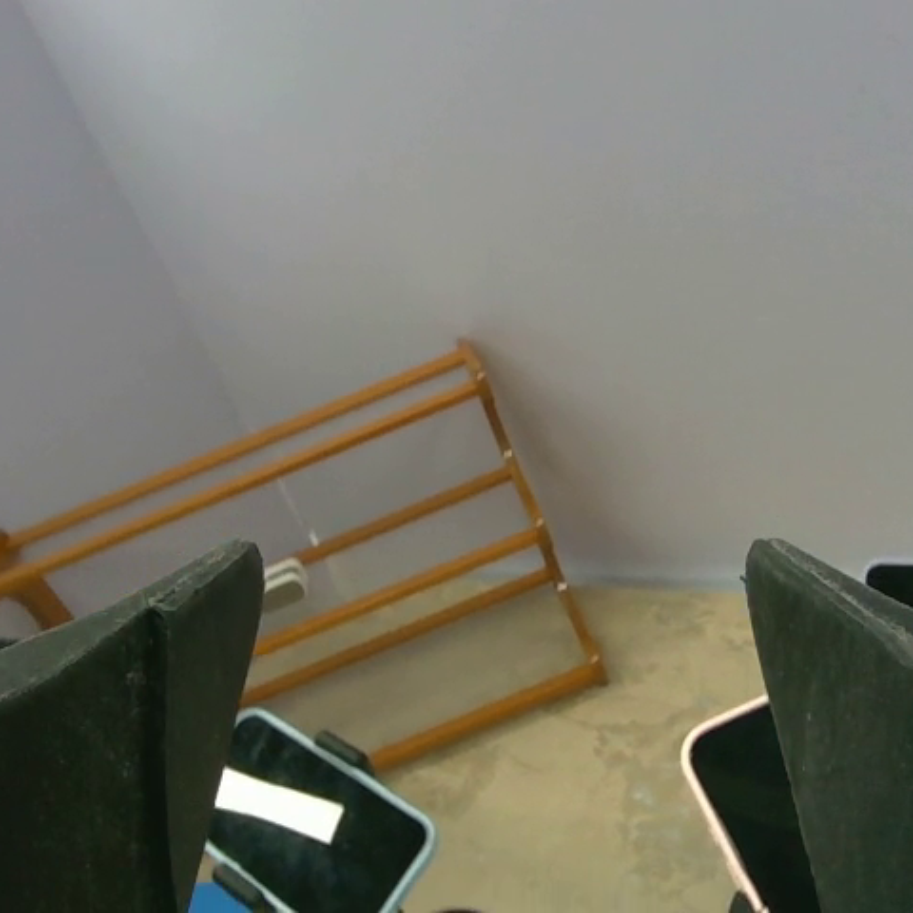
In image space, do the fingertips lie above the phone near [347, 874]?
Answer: Yes.
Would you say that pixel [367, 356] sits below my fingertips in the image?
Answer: No.
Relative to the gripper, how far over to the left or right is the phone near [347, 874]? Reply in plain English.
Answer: The lateral move that lines the hand up with the phone near [347, 874] is 8 centimetres left.
